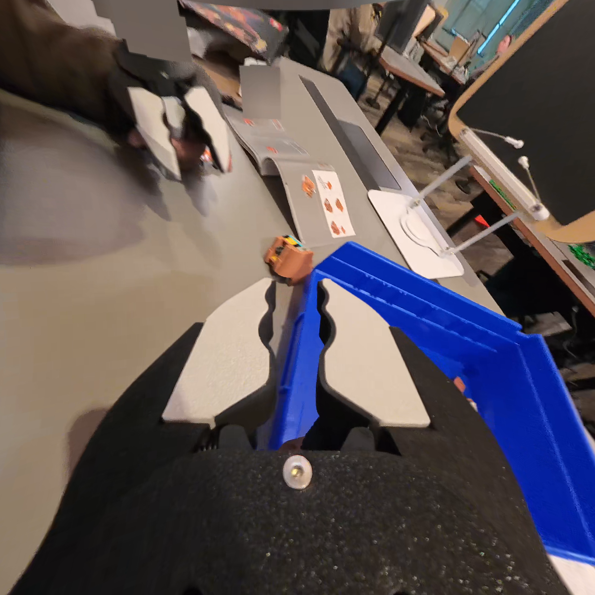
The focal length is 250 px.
pixel [559, 43] / pixel [345, 213] distance (cm): 39.6
pixel [134, 240] camera distance (cm): 27.6
pixel [551, 167] depth value (cm): 37.9
depth reading for pixel [368, 189] (cm): 54.7
depth at pixel [345, 213] (cm): 43.7
